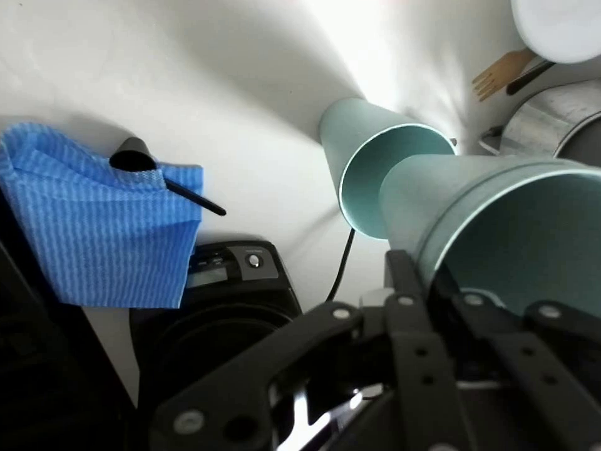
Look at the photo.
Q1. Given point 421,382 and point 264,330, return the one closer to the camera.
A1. The nearer one is point 421,382.

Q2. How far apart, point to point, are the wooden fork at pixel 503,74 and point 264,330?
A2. Close to 331mm.

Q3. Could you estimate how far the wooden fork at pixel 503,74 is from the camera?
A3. Its depth is about 426mm.

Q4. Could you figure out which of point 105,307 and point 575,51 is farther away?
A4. Point 105,307 is the more distant one.

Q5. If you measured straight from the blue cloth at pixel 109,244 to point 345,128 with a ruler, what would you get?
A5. My estimate is 241mm.

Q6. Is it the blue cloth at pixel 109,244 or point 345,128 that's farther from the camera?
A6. The blue cloth at pixel 109,244 is farther.

